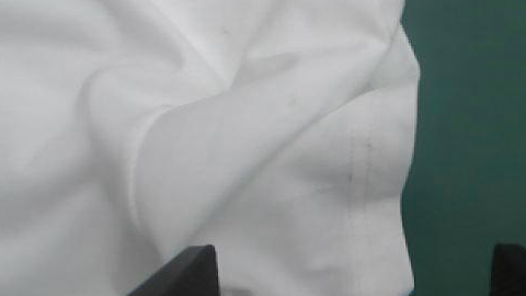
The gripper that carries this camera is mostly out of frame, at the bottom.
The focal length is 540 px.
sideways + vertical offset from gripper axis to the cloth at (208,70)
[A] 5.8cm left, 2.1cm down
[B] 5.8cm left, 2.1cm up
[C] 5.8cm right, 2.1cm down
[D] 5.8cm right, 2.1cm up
B
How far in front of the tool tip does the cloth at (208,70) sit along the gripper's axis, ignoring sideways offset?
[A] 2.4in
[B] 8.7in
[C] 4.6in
C
